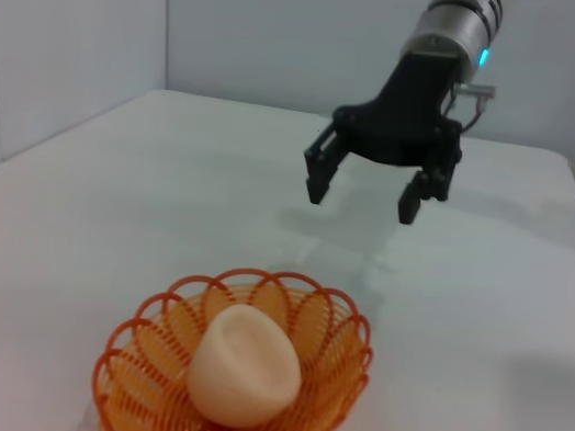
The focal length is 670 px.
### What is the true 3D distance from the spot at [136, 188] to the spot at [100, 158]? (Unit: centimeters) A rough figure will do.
8 cm.

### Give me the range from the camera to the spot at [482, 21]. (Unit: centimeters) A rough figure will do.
51 cm.

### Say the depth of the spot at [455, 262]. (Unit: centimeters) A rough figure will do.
58 cm.

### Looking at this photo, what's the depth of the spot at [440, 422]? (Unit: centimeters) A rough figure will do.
39 cm.

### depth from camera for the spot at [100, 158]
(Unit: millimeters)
709 mm.

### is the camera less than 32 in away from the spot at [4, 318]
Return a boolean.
True

